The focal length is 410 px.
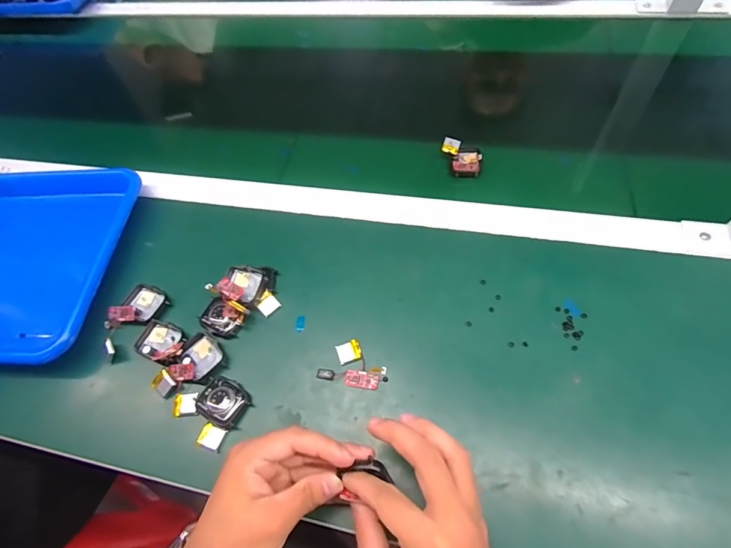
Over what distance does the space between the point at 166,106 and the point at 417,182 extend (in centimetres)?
118.1

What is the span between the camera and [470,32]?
799 millimetres

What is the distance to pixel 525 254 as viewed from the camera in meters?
0.417

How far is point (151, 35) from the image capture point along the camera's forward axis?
116.2 centimetres

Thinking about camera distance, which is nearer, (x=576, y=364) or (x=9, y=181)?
(x=576, y=364)

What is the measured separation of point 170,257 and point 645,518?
505mm

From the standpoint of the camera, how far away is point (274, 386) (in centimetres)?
38.1

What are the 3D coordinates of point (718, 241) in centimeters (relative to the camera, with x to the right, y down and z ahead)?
(34.7, -3.2, 40.0)

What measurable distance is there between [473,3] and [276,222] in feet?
1.687

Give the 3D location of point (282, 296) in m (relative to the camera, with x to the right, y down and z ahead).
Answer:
(-0.086, 0.023, 0.426)

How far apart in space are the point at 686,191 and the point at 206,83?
1330mm

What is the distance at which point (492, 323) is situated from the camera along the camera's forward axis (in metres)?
0.386

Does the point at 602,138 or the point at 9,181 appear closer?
the point at 9,181

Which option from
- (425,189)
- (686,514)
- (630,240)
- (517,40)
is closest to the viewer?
(686,514)

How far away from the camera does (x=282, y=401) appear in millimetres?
373

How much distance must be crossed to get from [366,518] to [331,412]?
10.0 centimetres

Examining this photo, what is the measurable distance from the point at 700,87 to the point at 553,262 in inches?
17.39

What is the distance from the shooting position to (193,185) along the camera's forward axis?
1.703 feet

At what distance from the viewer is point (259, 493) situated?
28.1cm

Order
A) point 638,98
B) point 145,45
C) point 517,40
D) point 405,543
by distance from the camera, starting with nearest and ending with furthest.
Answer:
point 405,543, point 638,98, point 517,40, point 145,45

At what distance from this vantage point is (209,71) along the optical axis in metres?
1.297

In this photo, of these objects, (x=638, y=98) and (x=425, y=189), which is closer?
(x=425, y=189)

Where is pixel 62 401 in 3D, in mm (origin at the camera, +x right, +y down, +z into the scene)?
(-296, 125, 399)
